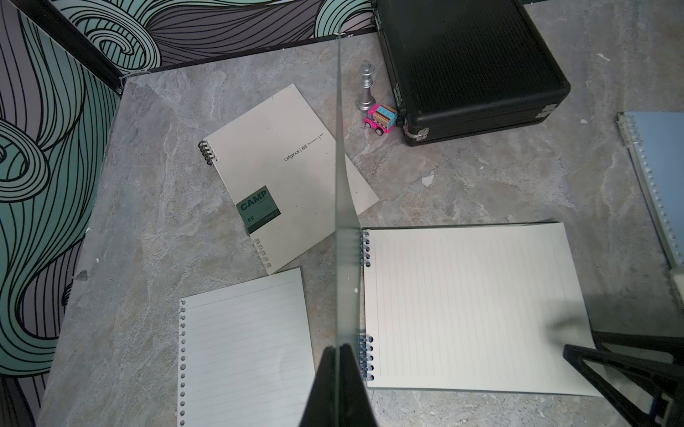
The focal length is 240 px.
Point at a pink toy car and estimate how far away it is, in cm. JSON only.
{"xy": [381, 116], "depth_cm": 36.2}
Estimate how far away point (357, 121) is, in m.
0.40
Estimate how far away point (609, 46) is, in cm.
39.6
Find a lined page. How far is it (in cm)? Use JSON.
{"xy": [245, 368], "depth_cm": 30.1}
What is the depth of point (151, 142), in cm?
43.8
